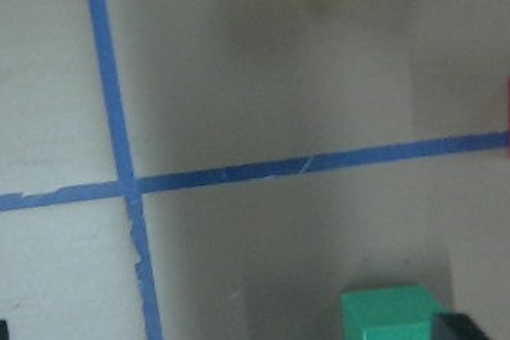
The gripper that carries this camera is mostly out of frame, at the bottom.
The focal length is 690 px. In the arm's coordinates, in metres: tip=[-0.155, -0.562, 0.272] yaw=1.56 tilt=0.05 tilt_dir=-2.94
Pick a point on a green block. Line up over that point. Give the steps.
Green block: at (386, 319)
Spot straight below the gripper: (190, 159)
Error right in the picture: about 0.101 m
Error up in the picture: about -0.081 m
Picture right, in the arm's axes = (cos(yaw), sin(yaw)) = (cos(1.56), sin(1.56)) = (0.011, 1.000)
Picture up, in the arm's axes = (-sin(yaw), cos(yaw)) = (-1.000, 0.011)
Move = error right * picture right + error up * picture up = 0.101 * (0.011, 1.000) + (-0.081) * (-1.000, 0.011) = (0.082, 0.100) m
Goal = tip + move = (-0.155, -0.562) + (0.082, 0.100) = (-0.073, -0.462) m
Length of the move = sqrt(0.082^2 + 0.100^2) = 0.129 m
Already lined up (within 0.02 m)? 0.129 >= 0.02, so no
